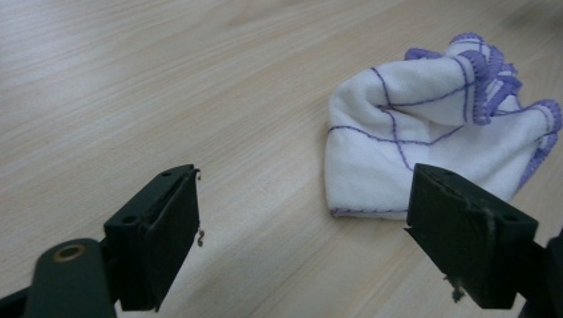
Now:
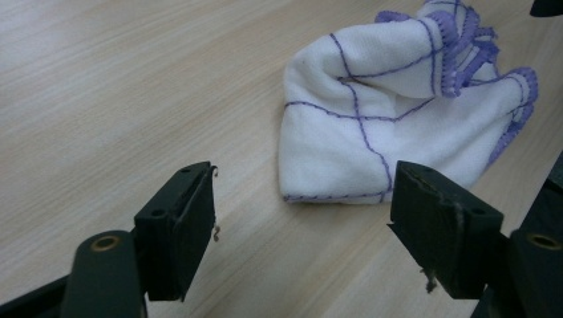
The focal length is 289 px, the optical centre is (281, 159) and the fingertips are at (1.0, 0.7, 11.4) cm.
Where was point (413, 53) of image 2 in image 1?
[449, 86]
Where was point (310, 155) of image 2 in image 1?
[356, 173]
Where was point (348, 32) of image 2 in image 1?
[389, 67]
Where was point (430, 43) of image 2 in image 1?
[464, 77]
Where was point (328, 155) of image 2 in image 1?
[373, 173]
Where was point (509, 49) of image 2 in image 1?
[530, 83]
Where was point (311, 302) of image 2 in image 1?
[360, 308]
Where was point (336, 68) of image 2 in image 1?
[378, 97]
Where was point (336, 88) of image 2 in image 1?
[377, 114]
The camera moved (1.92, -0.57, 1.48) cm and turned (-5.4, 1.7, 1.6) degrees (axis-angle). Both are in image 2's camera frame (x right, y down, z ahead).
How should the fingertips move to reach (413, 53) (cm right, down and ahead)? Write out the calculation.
Same point in image 1: (449, 86)
Lens distortion: small
With the camera's turn undone = (449, 86) rotated by (5.4, -1.7, -1.6) degrees = (440, 53)
Shift in x = 440 - 413 = 27 px
Pixels from centre = 440 - 281 = 159 px
Depth = (focal length * move right - pixels from centre * move ahead) / shift = (289 * 1.92 - 159 * 1.48) / 27 = (554.88 - 235.32) / 27 = 319.56 / 27 = 11.8 cm
Right of the camera = (x - centre x) * depth / focal length = (413 - 281) * 11.8 / 289 = 5.4 cm
Down from the camera = (y - centre y) * depth / focal length = (53 - 159) * 11.8 / 289 = -4.3 cm
Offset = (right, down, depth) - fingertips = (5.4, -4.3, 11.8) - (1.0, 0.7, 11.4) = (4.4, -5.0, 0.4) cm
Between the fingers? no
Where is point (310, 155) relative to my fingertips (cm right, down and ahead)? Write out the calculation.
Same point in image 1: (356, 173)
Lens distortion: small
With the camera's turn undone = (356, 173) rotated by (5.4, -1.7, -1.6) degrees = (347, 144)
Shift in x = 347 - 310 = 37 px
Pixels from centre = 347 - 281 = 66 px
Depth = (focal length * move right - pixels from centre * move ahead) / shift = (289 * 1.92 - 66 * 1.48) / 37 = (554.88 - 97.68) / 37 = 457.2 / 37 = 12.4 cm
Right of the camera = (x - centre x) * depth / focal length = (310 - 281) * 12.4 / 289 = 1.2 cm
Down from the camera = (y - centre y) * depth / focal length = (155 - 159) * 12.4 / 289 = -0.2 cm
Offset = (right, down, depth) - fingertips = (1.2, -0.2, 12.4) - (1.0, 0.7, 11.4) = (0.2, -0.9, 1.0) cm
Between the fingers? maybe
